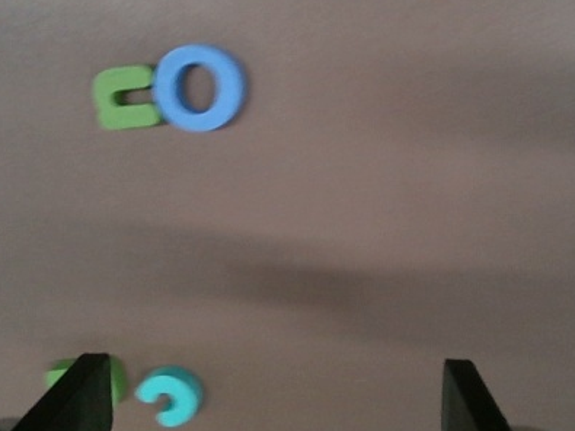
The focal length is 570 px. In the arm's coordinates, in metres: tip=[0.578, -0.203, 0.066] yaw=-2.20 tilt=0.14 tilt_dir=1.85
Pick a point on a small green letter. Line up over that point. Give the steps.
Small green letter: pixel (109, 86)
Going straight down, the gripper lands at: (302, 289)
Error right in the image ~ -0.070 m
Error up in the image ~ 0.084 m
Image right, in the arm's axes = (cos(yaw), sin(yaw)) = (cos(-2.20), sin(-2.20)) = (-0.589, -0.808)
Image up, in the arm's axes = (-sin(yaw), cos(yaw)) = (0.808, -0.589)
Move = error right * image right + error up * image up = -0.070 * (-0.589, -0.808) + 0.084 * (0.808, -0.589) = (0.109, 0.007) m
Goal = tip + move = (0.578, -0.203) + (0.109, 0.007) = (0.687, -0.196) m
Distance to move = sqrt(0.109**2 + 0.007**2) = 0.109 m
Already lined up (within 0.02 m)? 0.109 >= 0.02, so no
